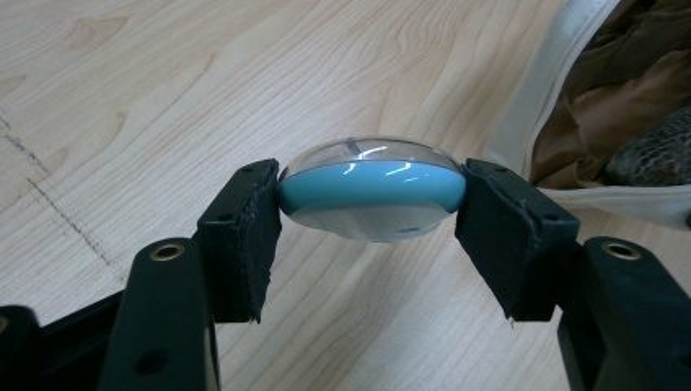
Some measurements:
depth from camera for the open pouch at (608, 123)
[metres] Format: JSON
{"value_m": 0.224}
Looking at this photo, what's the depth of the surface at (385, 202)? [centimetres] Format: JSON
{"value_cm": 8.5}
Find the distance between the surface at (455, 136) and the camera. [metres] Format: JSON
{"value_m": 0.215}
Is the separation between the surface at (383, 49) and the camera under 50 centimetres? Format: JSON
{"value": true}
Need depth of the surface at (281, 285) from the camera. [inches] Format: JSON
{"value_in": 6.4}
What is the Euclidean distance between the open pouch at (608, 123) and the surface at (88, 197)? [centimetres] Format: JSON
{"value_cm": 30.2}
